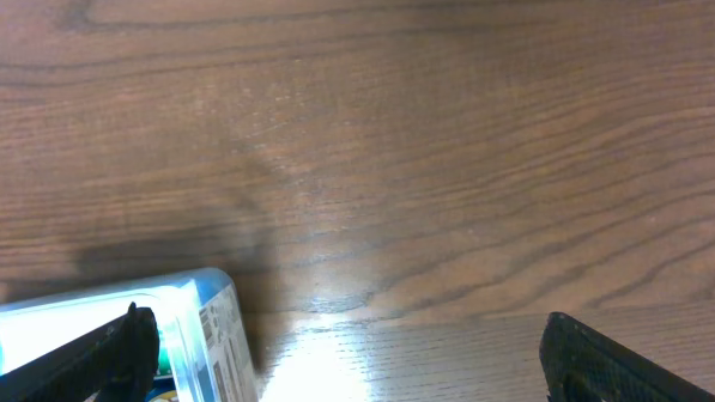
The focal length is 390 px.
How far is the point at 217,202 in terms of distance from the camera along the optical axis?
27.0 cm

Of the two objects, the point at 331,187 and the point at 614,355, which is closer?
the point at 614,355

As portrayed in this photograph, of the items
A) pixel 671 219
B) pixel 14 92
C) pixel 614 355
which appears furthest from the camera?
pixel 14 92

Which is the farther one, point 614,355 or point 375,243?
point 375,243

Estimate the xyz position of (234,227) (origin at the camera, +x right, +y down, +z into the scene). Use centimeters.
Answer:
(-8.6, 1.9, 27.0)

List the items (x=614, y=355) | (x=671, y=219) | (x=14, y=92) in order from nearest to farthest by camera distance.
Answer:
(x=614, y=355) < (x=671, y=219) < (x=14, y=92)

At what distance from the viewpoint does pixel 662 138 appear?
0.810 feet

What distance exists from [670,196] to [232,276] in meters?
0.293

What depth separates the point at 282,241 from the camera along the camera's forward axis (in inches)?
10.57

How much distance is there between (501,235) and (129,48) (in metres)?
0.286

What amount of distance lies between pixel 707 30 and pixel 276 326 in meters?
0.335

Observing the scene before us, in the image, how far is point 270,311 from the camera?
27.2 cm

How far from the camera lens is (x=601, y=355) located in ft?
0.247

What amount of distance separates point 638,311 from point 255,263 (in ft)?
0.841

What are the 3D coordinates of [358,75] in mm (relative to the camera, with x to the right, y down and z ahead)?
(1, -83, 257)

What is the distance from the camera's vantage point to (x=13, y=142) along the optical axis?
0.910ft

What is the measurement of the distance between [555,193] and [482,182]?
1.85 inches

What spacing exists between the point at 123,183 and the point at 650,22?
36.5cm

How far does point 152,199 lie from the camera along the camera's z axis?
27.3 cm

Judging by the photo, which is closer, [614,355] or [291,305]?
[614,355]

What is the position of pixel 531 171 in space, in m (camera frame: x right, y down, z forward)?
(0.112, -0.019, 0.254)

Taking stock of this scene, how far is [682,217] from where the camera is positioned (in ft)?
0.817

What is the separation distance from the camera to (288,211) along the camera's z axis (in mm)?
267
